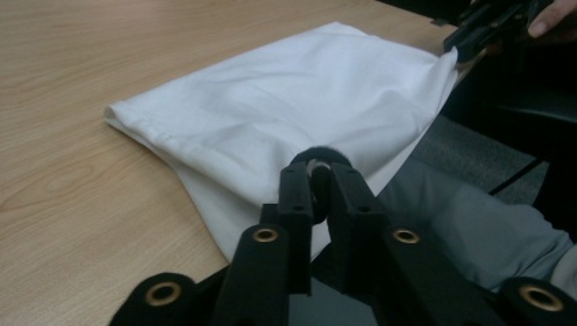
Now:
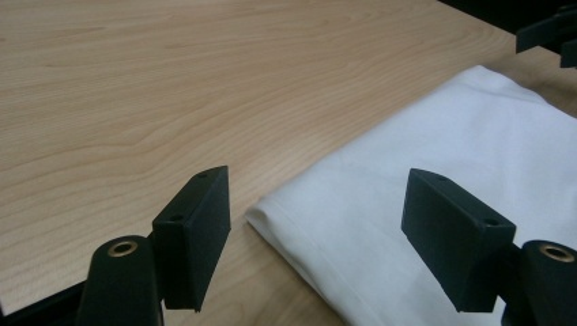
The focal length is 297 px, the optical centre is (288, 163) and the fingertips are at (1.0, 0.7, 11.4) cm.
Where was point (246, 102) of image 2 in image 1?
[123, 58]
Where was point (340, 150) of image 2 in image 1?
[189, 74]
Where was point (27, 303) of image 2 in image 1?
out of view
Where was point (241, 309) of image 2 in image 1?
[91, 168]
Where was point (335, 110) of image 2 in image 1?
[202, 58]
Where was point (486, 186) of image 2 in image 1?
[311, 87]
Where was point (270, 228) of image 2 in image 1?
[116, 118]
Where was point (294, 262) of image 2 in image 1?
[133, 134]
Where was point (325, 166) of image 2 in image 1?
[173, 83]
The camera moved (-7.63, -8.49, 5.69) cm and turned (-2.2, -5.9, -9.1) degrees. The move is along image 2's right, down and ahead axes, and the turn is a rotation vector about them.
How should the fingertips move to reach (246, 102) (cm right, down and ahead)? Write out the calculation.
Match in image 1: (123, 58)
Lens distortion: small
With the camera's turn undone = (123, 58) rotated by (2.2, 5.9, 9.1) degrees = (177, 29)
Parallax in y = 29 − 102 = -73 px
Pixels from centre = 29 − 163 = -134 px
Depth = (focal length × move down − pixels from centre × move ahead) / parallax = (297 × (-8.49) − (-134) × 5.69) / (-73) = (-2521.53 − (-762.46)) / (-73) = -1759.07 / (-73) = 24.1 cm
Right of the camera = (x − centre x) × depth / focal length = (246 − 288) × 24.1 / 297 = -3.4 cm
Down from the camera = (y − centre y) × depth / focal length = (102 − 163) × 24.1 / 297 = -4.9 cm
From the fingertips = (right, down, depth) − fingertips = (-3.4, -4.9, 24.1) − (1.0, 0.7, 11.4) = (-4.4, -5.6, 12.7) cm
Between the fingers? no
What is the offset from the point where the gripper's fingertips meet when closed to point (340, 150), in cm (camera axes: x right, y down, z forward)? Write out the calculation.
Match in image 1: (189, 74)
Lens distortion: small
With the camera's turn undone = (189, 74) rotated by (2.2, 5.9, 9.1) degrees = (237, 52)
Parallax in x = 237 − 340 = -103 px
Pixels from centre = 237 − 288 = -51 px
Depth = (focal length × move right − pixels from centre × move ahead) / parallax = (297 × (-7.63) − (-51) × 5.69) / (-103) = (-2266.11 − (-290.19)) / (-103) = -1975.92 / (-103) = 19.2 cm
Right of the camera = (x − centre x) × depth / focal length = (340 − 288) × 19.2 / 297 = 3.4 cm
Down from the camera = (y − centre y) × depth / focal length = (150 − 163) × 19.2 / 297 = -0.8 cm
From the fingertips = (right, down, depth) − fingertips = (3.4, -0.8, 19.2) − (1.0, 0.7, 11.4) = (2.4, -1.5, 7.8) cm
Between the fingers? no
